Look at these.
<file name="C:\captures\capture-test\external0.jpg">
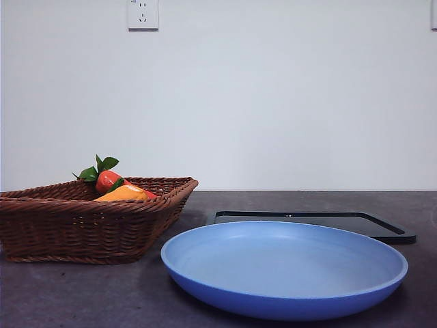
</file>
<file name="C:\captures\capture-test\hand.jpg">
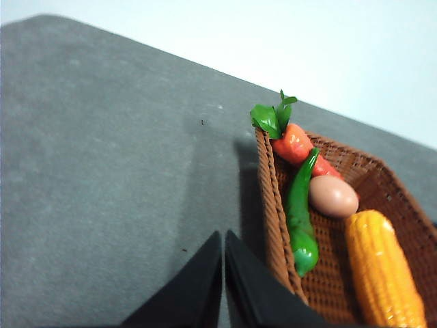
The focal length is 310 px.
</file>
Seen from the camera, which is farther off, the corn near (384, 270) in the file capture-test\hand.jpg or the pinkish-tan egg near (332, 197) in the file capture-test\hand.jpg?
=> pinkish-tan egg
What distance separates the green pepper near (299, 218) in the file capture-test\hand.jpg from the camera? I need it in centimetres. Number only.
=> 29.7
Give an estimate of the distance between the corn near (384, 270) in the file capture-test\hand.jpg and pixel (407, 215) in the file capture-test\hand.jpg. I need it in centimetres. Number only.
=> 12.8
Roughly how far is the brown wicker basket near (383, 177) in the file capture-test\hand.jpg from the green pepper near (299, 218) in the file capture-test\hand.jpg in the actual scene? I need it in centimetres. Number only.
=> 18.5
